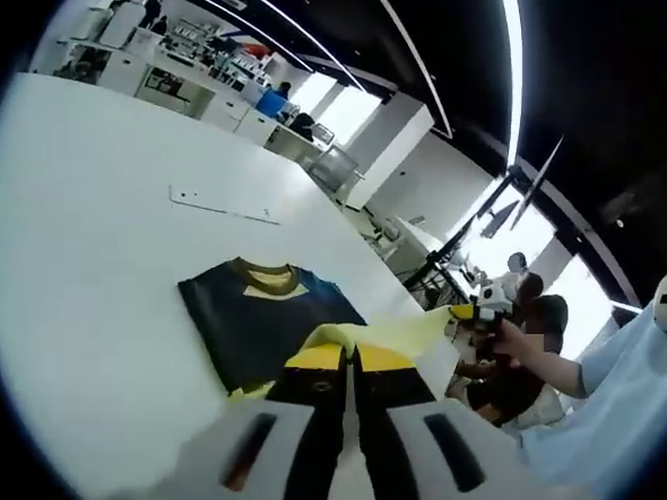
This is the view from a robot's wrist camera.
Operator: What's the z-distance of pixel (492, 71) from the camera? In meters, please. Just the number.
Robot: 1.74
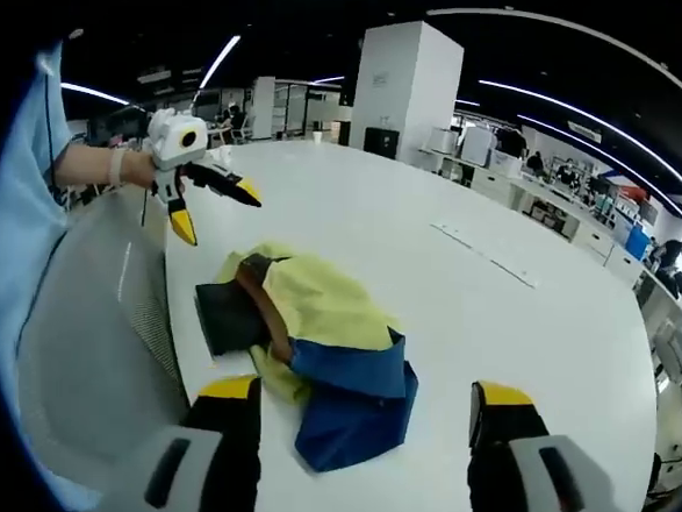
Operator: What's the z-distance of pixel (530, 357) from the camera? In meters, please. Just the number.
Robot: 0.23
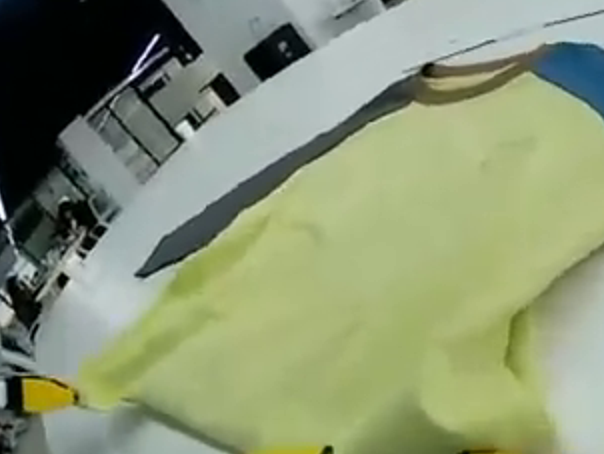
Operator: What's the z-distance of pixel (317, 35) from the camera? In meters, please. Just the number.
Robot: 2.57
